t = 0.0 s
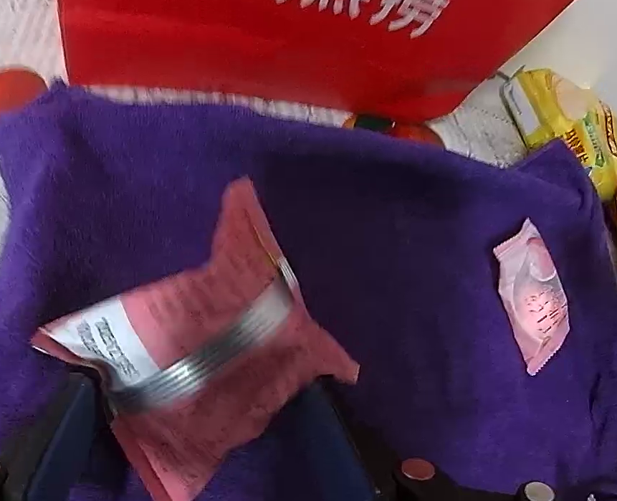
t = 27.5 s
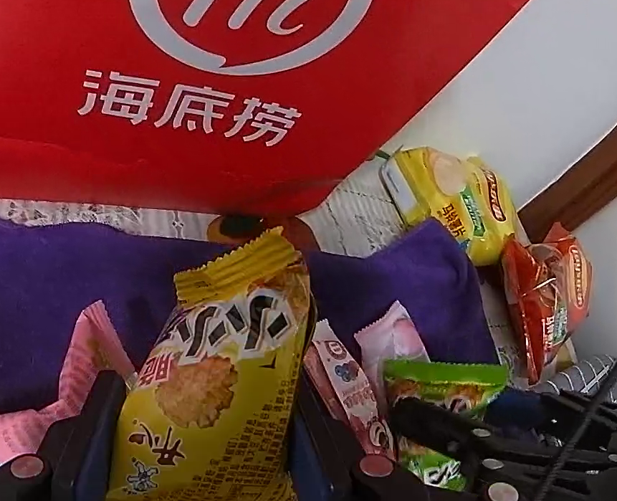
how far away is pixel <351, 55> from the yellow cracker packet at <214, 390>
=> The distance is about 139 mm.
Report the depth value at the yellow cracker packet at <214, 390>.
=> The yellow cracker packet at <214, 390> sits about 88 mm away.
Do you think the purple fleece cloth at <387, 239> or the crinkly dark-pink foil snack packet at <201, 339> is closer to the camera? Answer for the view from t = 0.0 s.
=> The crinkly dark-pink foil snack packet.
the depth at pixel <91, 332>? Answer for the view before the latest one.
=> It's roughly 110 mm from the lens.
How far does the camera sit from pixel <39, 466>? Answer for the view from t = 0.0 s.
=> I'd say 62 mm.
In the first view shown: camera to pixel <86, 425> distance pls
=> The depth is 86 mm.
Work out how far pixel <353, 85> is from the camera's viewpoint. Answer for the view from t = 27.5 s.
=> Pixel <353, 85> sits about 185 mm away.
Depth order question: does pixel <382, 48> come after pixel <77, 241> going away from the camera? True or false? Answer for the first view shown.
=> true
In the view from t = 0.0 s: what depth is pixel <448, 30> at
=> It's about 182 mm away.
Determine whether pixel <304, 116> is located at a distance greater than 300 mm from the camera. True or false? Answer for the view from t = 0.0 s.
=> false
